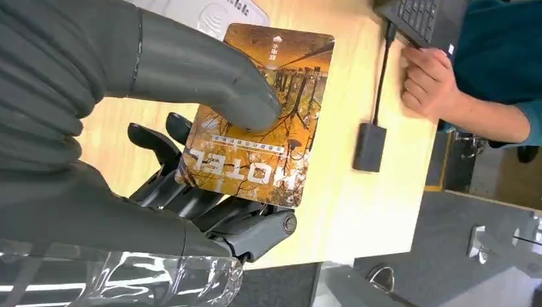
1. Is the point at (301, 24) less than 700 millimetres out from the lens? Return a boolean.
True
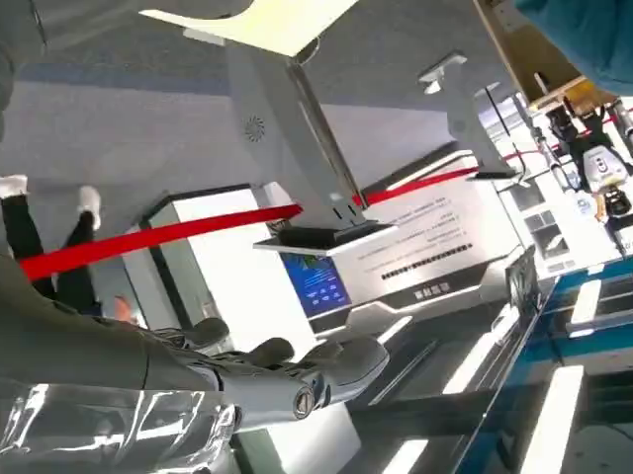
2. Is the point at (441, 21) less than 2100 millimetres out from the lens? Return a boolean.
False
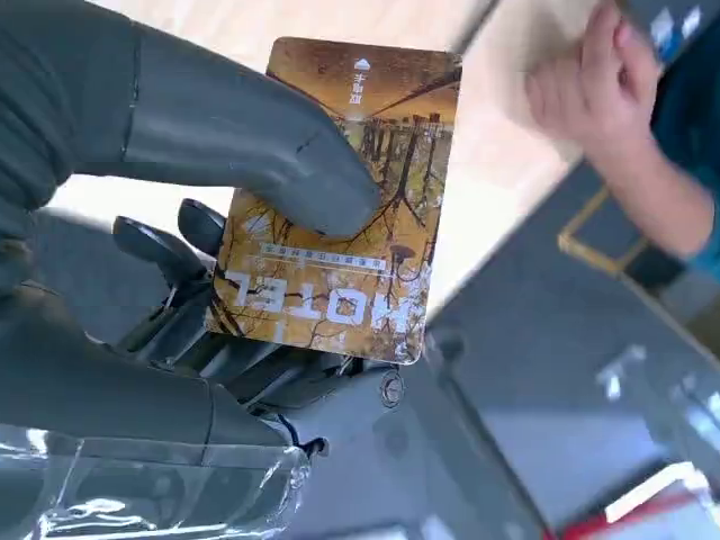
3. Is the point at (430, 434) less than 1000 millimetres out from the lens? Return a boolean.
False
